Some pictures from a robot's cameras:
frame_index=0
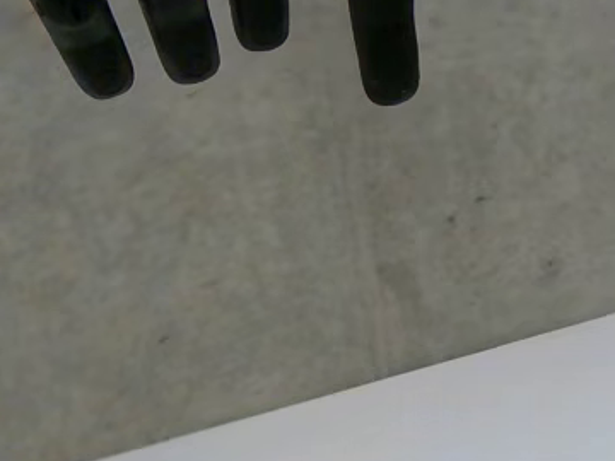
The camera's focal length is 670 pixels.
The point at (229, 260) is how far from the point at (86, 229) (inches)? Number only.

5.1

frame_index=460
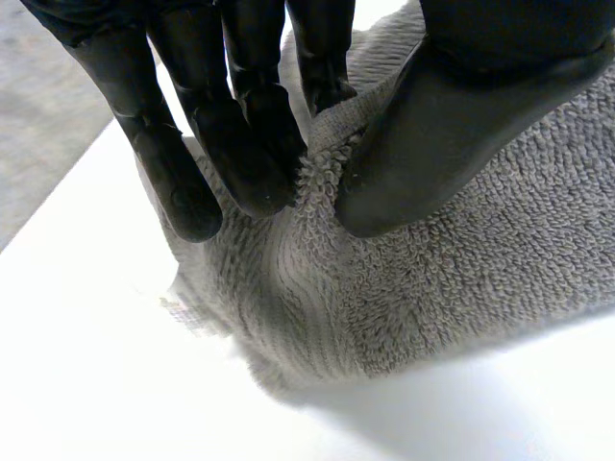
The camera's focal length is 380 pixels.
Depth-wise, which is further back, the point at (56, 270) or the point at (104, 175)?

point at (104, 175)

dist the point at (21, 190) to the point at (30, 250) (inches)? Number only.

4.6

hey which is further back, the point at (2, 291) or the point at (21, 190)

point at (21, 190)

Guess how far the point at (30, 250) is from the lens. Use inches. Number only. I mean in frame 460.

18.3

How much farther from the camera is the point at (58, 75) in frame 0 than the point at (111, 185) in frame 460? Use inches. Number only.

6.0

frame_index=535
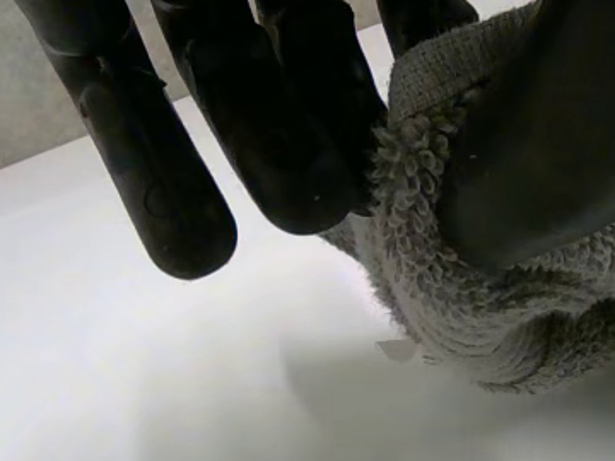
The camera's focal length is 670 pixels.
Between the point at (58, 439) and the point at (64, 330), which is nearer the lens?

point at (58, 439)

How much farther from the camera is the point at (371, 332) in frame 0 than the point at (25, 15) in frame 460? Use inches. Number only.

7.5

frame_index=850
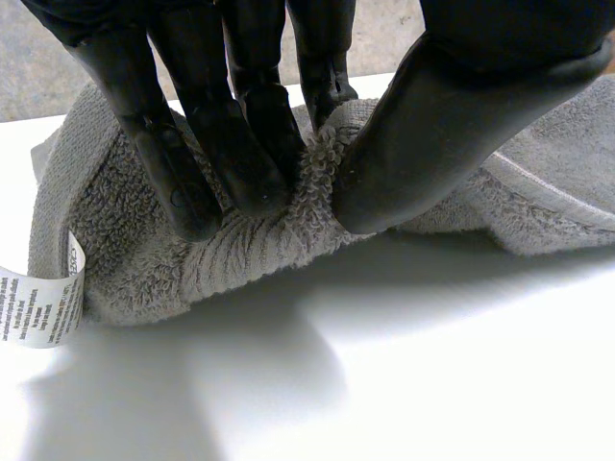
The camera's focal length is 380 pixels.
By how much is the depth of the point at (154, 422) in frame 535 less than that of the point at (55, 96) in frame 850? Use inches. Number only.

11.6

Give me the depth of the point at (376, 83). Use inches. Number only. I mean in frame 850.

30.1

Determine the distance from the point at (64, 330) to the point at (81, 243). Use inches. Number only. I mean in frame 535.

4.1

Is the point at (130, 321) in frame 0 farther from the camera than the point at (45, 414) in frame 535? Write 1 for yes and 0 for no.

1

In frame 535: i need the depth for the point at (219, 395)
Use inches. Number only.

10.9

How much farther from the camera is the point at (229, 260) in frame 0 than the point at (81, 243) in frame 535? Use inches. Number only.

8.1

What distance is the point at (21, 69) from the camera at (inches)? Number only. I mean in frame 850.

21.2

